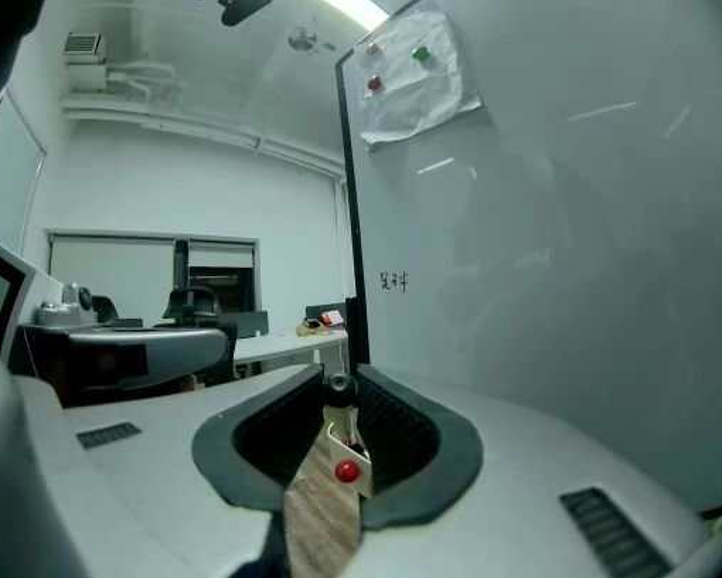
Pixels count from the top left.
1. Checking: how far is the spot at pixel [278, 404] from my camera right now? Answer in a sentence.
Looking through the camera, the spot at pixel [278, 404] is about 0.07 m away.
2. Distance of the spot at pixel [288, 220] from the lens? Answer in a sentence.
The range from the camera to the spot at pixel [288, 220] is 2.52 m.
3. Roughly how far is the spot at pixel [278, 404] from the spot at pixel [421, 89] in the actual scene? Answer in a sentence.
The distance of the spot at pixel [278, 404] from the spot at pixel [421, 89] is about 0.40 m.
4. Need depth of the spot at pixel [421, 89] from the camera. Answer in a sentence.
In this image, the depth of the spot at pixel [421, 89] is roughly 0.24 m.
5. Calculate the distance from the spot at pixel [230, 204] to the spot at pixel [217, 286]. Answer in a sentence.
As the crow flies, the spot at pixel [230, 204] to the spot at pixel [217, 286] is 0.94 m.
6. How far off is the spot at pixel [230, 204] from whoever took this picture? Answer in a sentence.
In this image, the depth of the spot at pixel [230, 204] is roughly 2.02 m.
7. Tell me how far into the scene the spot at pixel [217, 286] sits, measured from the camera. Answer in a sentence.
The spot at pixel [217, 286] appears at a camera distance of 2.03 m.
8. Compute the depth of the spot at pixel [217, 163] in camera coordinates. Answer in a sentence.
The scene depth at the spot at pixel [217, 163] is 1.87 m.
